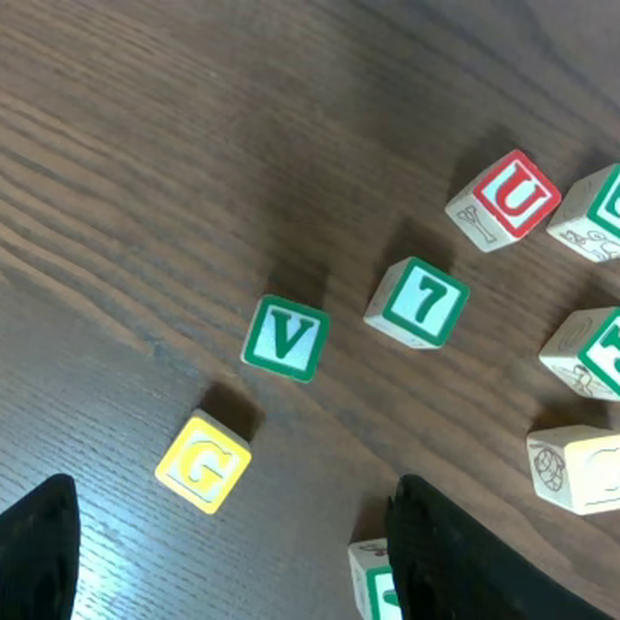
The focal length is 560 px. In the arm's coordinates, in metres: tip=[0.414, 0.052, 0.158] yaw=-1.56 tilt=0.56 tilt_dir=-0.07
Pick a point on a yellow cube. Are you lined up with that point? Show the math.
Yellow cube: at (209, 457)
Going straight down, the gripper lands at: (211, 426)
Error right in the picture ≈ 0.000 m
Error up in the picture ≈ -0.013 m
Picture right, in the arm's axes = (cos(yaw), sin(yaw)) = (cos(-1.56), sin(-1.56)) = (0.011, -1.000)
Picture up, in the arm's axes = (-sin(yaw), cos(yaw)) = (1.000, 0.011)
Move = error right · picture right + error up · picture up = 0.000 · (0.011, -1.000) + (-0.013) · (1.000, 0.011) = (-0.013, 0.000) m
Target = tip + move = (0.414, 0.052) + (-0.013, 0.000) = (0.401, 0.052) m
Length of the move = √((-0.013)² + 0.000²) = 0.013 m
Lined up (within 0.02 m)? 0.013 < 0.02, so yes
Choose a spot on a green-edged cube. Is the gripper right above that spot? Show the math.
Green-edged cube: at (288, 328)
Going straight down, the gripper lands at: (211, 426)
Error right in the picture ≈ 0.032 m
Error up in the picture ≈ 0.041 m
Picture right, in the arm's axes = (cos(yaw), sin(yaw)) = (cos(-1.56), sin(-1.56)) = (0.011, -1.000)
Picture up, in the arm's axes = (-sin(yaw), cos(yaw)) = (1.000, 0.011)
Move = error right · picture right + error up · picture up = 0.032 · (0.011, -1.000) + 0.041 · (1.000, 0.011) = (0.041, -0.032) m
Target = tip + move = (0.414, 0.052) + (0.041, -0.032) = (0.455, 0.020) m
Length of the move = √(0.041² + (-0.032)²) = 0.052 m
Lined up (within 0.02 m)? 0.052 ≥ 0.02, so no
